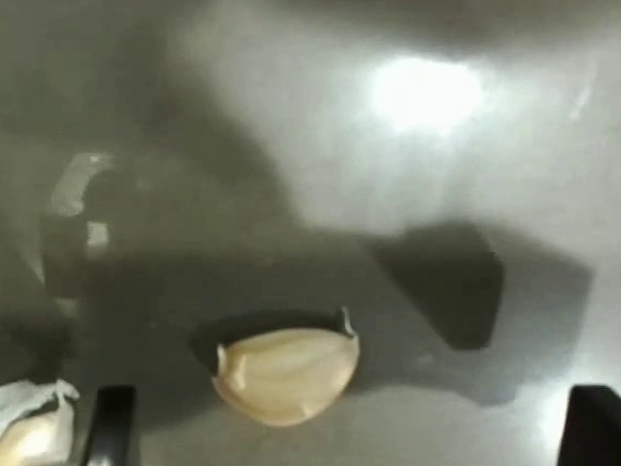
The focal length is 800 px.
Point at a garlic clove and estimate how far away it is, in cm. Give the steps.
Pixel: (286, 369)
Opposite edges: (220, 396), (359, 355)
Apparent span = sqrt((359 - 220)^2 + (396 - 355)^2) = 145 px
Physical span: about 3.1 cm
Distance = focal length * physical span / apparent span = 800 * 3.1 / 145 = 17.1 cm
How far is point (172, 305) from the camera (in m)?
0.17
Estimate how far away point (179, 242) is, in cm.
16.4
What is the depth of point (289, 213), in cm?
16.2
